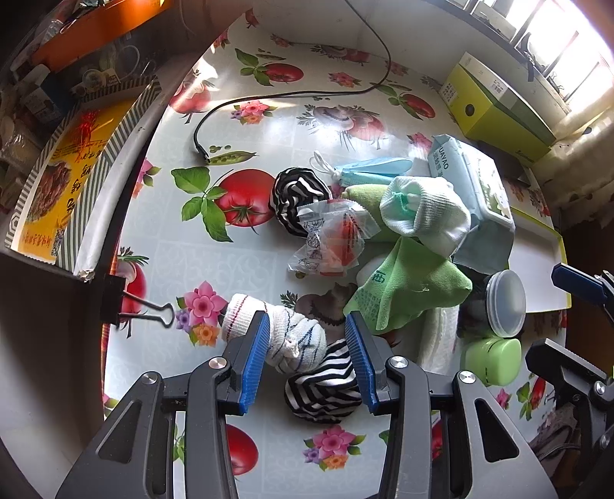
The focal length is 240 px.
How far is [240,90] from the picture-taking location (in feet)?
0.89

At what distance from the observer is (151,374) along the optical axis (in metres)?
0.07

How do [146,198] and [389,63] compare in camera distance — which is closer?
[146,198]

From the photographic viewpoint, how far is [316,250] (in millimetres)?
196

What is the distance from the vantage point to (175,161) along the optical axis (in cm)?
22.6

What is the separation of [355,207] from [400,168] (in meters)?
0.10

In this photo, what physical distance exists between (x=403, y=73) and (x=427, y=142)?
23.3 centimetres

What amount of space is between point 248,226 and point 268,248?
0.095 feet

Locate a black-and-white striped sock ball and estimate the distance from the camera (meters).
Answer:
[326,387], 0.161 meters

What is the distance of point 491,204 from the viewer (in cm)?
19.0

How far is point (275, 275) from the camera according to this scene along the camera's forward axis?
0.21 m

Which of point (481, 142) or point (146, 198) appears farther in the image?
point (481, 142)

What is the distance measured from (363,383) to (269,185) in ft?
0.68

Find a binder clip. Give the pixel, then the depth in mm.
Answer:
(142,307), 184 mm

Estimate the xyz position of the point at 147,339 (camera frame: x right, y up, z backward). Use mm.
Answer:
(-149, -77, -177)

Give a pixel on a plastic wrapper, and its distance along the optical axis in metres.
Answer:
[330,238], 0.186 metres

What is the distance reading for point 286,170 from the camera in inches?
8.23

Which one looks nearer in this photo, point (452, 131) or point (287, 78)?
point (287, 78)

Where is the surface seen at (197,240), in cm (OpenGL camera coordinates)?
(-10.4, 1.7, -20.9)

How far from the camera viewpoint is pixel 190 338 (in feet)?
0.61
